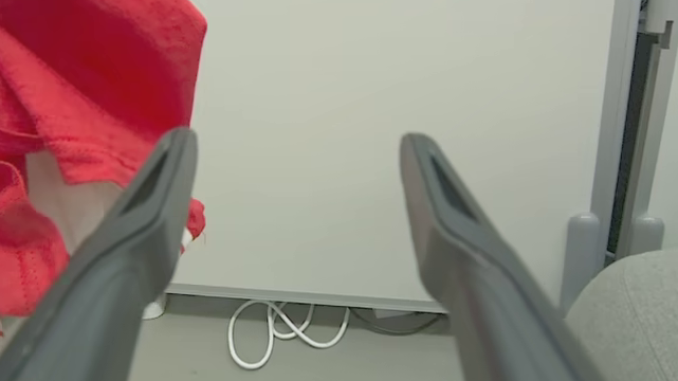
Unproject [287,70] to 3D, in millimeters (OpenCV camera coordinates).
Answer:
(-73, -167, 708)

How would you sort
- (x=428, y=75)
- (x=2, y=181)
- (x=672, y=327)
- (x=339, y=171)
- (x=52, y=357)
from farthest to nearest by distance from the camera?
1. (x=339, y=171)
2. (x=428, y=75)
3. (x=672, y=327)
4. (x=2, y=181)
5. (x=52, y=357)

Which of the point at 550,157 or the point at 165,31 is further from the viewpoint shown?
the point at 550,157

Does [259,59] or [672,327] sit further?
[259,59]

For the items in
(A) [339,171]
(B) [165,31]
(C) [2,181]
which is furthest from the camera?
(A) [339,171]

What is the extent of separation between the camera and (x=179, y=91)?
0.21m

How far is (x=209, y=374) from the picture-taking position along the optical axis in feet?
2.72

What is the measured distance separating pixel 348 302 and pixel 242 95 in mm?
375

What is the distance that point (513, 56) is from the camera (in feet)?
2.18

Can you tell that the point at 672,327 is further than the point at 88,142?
Yes

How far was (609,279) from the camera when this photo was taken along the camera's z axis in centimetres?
48.7

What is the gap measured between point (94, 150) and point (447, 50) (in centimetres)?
56.1

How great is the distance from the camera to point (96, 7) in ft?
0.59

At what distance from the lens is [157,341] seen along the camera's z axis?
2.926ft

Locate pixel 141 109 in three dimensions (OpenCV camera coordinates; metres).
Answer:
(-0.083, -0.033, 0.209)

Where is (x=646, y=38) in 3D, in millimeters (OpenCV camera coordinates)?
(380, -188, 642)

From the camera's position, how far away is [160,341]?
89.3 centimetres

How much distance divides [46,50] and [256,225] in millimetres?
654

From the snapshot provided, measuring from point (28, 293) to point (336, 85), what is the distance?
569mm

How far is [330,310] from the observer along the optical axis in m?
0.95

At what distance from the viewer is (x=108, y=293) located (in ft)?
0.24

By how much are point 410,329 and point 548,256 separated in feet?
0.84

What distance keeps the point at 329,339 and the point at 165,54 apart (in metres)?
0.76
